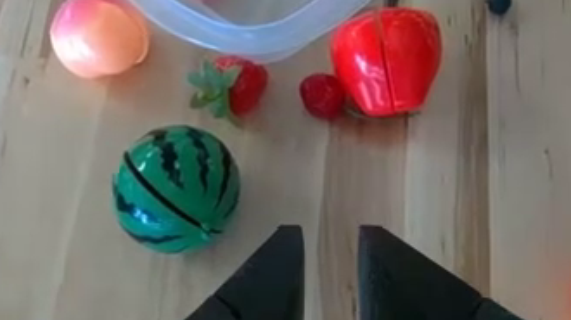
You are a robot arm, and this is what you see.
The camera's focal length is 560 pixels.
Q1. Would a robot be mistaken if it reported that the peach-coloured ball seen at (99, 28) appears right of the strawberry seen at (229, 82) in the camera image?
A1. yes

Q2. Taking leftward in the camera view as positive, is the sideways position of the peach-coloured ball seen at (99, 28) minus that of the gripper negative or positive?
A2. positive

Q3. Does a band rising from the image's bottom edge touch the strawberry seen at (229, 82) before it touches the striped green ball seen at (175, 179)?
A3. no

Q4. Trimming the picture strip by strip from its top, does the strawberry seen at (229, 82) survive longer than the striped green ball seen at (175, 179)?
A4. no

Q5. If the striped green ball seen at (175, 179) were dragged vertically to the bottom of the photo, would the bottom-right quarter contain it?
A5. no

